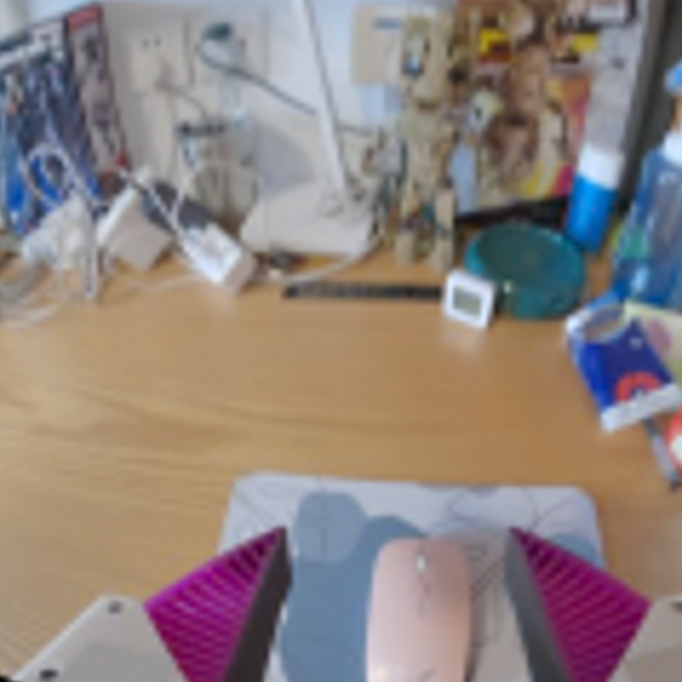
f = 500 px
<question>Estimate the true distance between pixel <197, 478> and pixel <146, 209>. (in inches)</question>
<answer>Pixel <197, 478> and pixel <146, 209> are 11.4 inches apart.</answer>
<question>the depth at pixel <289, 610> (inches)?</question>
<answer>The distance from the camera to pixel <289, 610> is 11.3 inches.</answer>
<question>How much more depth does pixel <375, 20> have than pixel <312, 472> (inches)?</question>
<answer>Subtracting the depth of pixel <312, 472> from that of pixel <375, 20> gives 2.6 inches.</answer>
